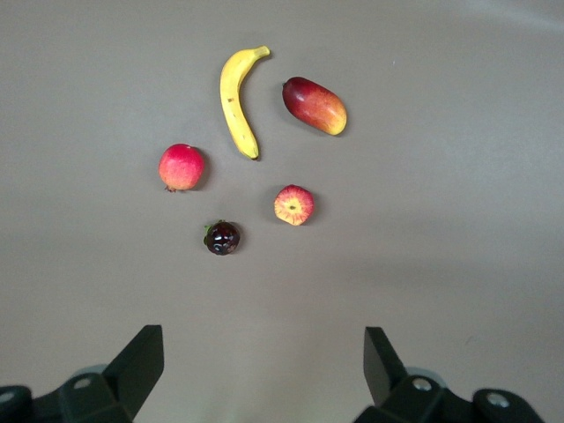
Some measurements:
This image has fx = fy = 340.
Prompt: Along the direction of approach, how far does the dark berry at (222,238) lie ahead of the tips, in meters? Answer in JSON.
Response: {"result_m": 0.434}

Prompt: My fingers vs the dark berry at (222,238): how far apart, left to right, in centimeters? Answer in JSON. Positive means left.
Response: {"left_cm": 9.9}

